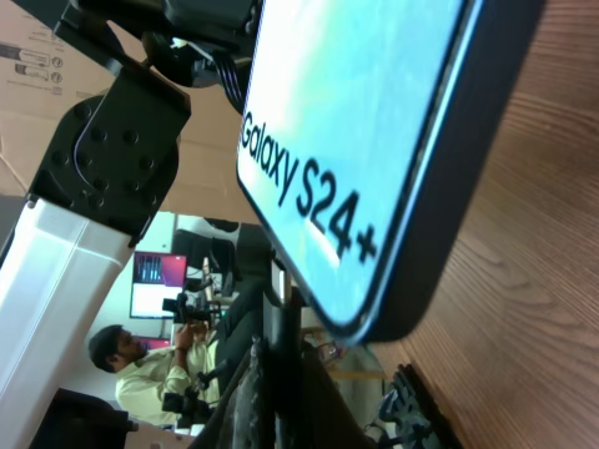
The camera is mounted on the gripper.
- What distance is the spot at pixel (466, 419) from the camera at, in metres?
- 0.453 metres
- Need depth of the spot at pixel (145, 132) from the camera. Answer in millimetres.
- 193 millimetres
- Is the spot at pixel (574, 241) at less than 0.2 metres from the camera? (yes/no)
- No
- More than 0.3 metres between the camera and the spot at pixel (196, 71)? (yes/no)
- No
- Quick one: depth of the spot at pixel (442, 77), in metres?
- 0.038 metres
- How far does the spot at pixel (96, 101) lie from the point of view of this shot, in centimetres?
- 18.8 centimetres
